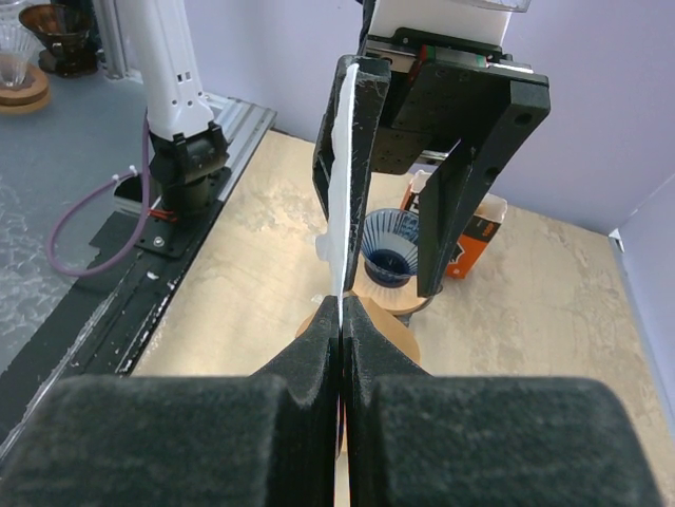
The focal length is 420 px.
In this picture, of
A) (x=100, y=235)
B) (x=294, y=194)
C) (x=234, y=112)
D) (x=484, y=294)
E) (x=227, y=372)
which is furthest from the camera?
(x=234, y=112)

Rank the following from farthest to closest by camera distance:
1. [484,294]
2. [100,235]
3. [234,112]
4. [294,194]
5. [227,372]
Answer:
[234,112] → [294,194] → [484,294] → [100,235] → [227,372]

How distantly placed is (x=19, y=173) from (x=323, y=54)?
1.663ft

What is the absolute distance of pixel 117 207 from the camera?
58.8 cm

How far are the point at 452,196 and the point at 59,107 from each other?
2.455 ft

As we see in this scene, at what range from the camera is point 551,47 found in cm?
63.1

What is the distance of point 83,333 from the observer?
1.546 ft

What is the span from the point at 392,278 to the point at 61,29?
0.720m

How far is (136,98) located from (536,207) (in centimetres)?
80.4

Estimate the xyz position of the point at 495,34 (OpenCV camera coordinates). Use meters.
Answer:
(0.065, -0.097, 0.178)

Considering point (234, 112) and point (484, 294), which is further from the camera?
point (234, 112)

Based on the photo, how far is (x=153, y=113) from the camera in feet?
1.550

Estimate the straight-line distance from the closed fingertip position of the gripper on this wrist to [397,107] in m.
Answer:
0.108

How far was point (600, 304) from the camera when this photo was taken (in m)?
0.695

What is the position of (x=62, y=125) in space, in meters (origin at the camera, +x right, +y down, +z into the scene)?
(-0.458, -0.217, 0.664)

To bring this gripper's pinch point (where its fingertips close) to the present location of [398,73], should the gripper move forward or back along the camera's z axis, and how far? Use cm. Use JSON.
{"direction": "forward", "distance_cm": 3.8}

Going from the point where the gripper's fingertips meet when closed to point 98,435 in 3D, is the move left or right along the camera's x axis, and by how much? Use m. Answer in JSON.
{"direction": "left", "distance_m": 0.018}

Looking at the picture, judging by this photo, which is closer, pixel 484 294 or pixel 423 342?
pixel 423 342

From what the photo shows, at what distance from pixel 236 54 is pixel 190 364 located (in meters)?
0.562

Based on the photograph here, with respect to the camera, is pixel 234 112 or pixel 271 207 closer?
pixel 271 207

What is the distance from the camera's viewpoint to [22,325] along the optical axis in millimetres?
461

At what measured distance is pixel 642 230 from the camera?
0.785 m

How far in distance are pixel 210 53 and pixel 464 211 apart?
711mm

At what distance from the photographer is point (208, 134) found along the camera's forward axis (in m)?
0.513

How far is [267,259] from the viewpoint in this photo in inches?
23.64

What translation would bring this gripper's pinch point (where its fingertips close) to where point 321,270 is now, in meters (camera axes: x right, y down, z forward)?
(-0.033, 0.002, 0.460)

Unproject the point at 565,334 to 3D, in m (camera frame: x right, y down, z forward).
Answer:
(0.344, 0.117, 0.639)
